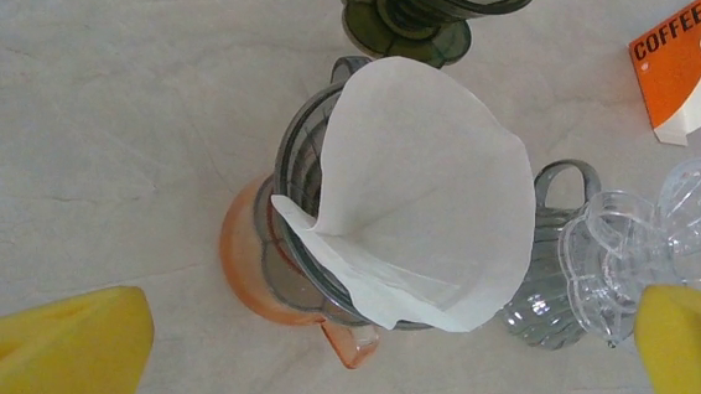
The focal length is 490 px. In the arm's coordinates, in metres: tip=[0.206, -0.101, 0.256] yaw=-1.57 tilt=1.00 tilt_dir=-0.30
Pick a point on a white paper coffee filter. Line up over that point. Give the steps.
White paper coffee filter: pixel (422, 227)
Spot straight below the gripper: (223, 359)
Offset right in the picture ≈ 0.065 m
Offset up in the picture ≈ 0.052 m
Picture right, in the arm's axes = (cos(yaw), sin(yaw)) = (cos(-1.57), sin(-1.57)) = (0.001, -1.000)
Picture up, in the arm's axes = (-sin(yaw), cos(yaw)) = (1.000, 0.001)
Move = offset right × picture right + offset up × picture up = 0.065 × (0.001, -1.000) + 0.052 × (1.000, 0.001) = (0.052, -0.065) m
New position = tip + move = (0.206, -0.101) + (0.052, -0.065) = (0.258, -0.166) m
Length of the move = √(0.052² + (-0.065)²) = 0.083 m
Lined up before the move (within 0.02 m)? 0.083 ≥ 0.02, so no
